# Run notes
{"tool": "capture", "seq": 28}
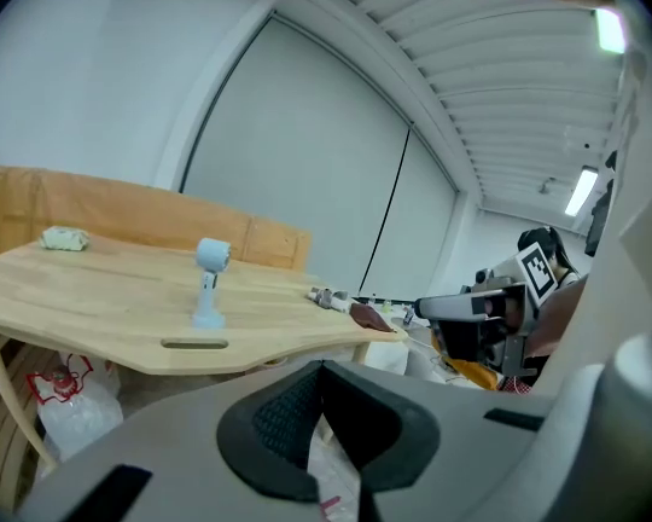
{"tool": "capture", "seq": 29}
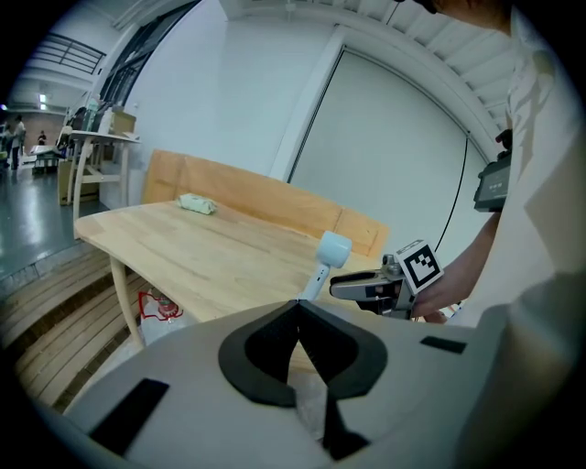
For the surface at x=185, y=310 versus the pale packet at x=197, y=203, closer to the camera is the surface at x=185, y=310.
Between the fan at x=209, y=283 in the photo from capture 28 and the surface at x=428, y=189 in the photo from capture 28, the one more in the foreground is the fan at x=209, y=283 in the photo from capture 28.
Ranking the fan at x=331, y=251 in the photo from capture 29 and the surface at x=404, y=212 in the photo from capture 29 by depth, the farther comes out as the surface at x=404, y=212 in the photo from capture 29.
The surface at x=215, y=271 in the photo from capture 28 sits 0.32 metres from the camera.
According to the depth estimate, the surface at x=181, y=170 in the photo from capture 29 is 0.82 metres from the camera.
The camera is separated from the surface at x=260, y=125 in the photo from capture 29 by 0.79 metres.
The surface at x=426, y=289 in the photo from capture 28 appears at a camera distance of 3.02 metres.
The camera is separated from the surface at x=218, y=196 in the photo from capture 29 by 0.86 metres.
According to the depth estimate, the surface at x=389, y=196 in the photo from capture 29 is 1.08 metres from the camera.
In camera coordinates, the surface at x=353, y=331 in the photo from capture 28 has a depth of 0.54 metres.
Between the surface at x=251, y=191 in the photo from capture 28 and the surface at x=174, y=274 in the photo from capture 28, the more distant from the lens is the surface at x=251, y=191 in the photo from capture 28.
